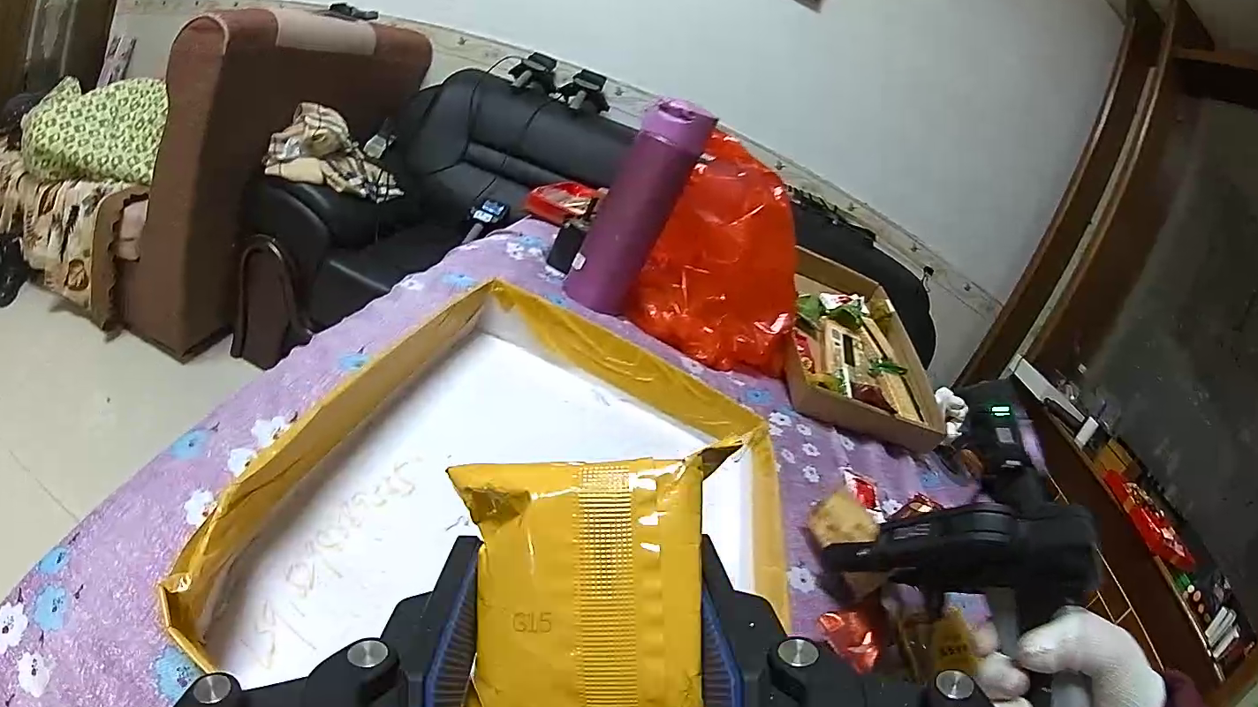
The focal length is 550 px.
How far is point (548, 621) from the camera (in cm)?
9.5
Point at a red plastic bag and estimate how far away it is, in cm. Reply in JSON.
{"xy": [723, 261], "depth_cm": 50.5}
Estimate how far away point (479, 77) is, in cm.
147.2
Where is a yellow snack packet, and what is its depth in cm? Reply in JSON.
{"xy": [585, 605], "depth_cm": 9.6}
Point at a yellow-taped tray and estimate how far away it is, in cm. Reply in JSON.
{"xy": [466, 437], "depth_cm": 30.1}
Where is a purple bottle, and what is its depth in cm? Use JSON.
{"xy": [637, 199], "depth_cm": 46.8}
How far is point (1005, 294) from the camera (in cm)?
164.3
